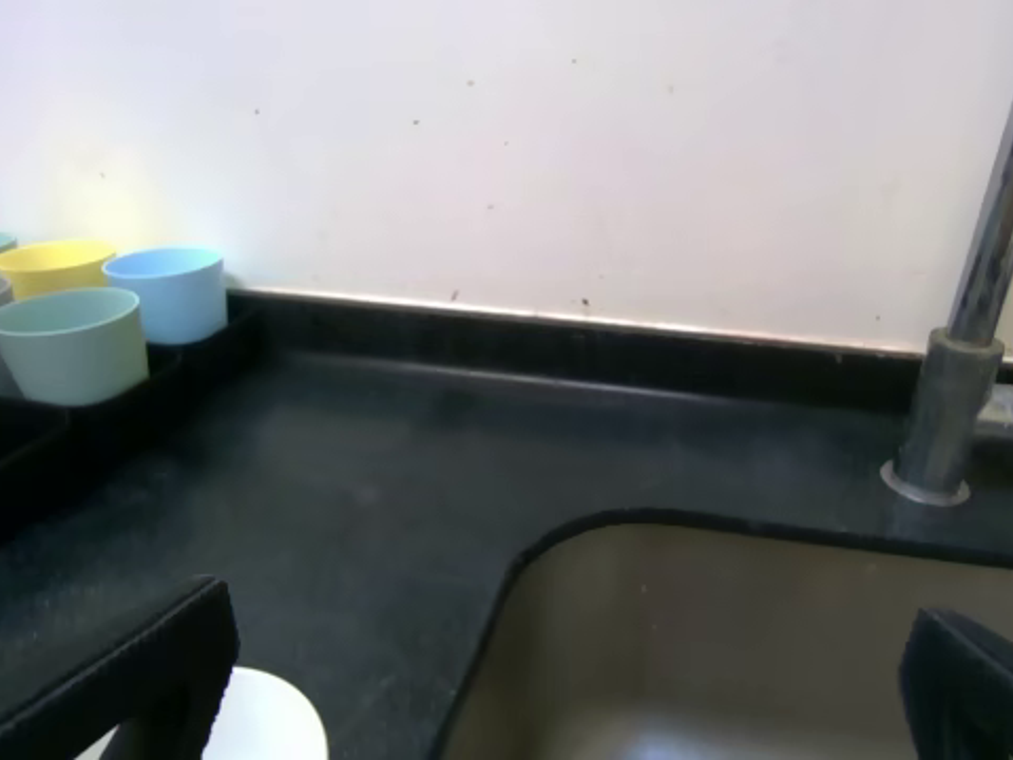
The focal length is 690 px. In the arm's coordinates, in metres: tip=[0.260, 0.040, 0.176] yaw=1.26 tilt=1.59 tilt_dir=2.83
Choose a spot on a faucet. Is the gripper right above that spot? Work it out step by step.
Faucet: at (967, 410)
Spot straight below the gripper: below the picture
Gap right in the picture ≈ 0.213 m
Gap up in the picture ≈ 0.258 m
Picture right, in the arm's axes = (cos(yaw), sin(yaw)) = (cos(1.26), sin(1.26)) = (0.306, 0.952)
Picture up, in the arm's axes = (-sin(yaw), cos(yaw)) = (-0.952, 0.306)
Move = gap right × picture right + gap up × picture up = 0.213 × (0.306, 0.952) + 0.258 × (-0.952, 0.306) = (-0.180, 0.282) m
New position = tip + move = (0.260, 0.040) + (-0.180, 0.282) = (0.080, 0.322) m
Length of the move = √((-0.180)² + 0.282²) = 0.335 m
Lined up (within 0.02 m)? 0.335 ≥ 0.02, so no
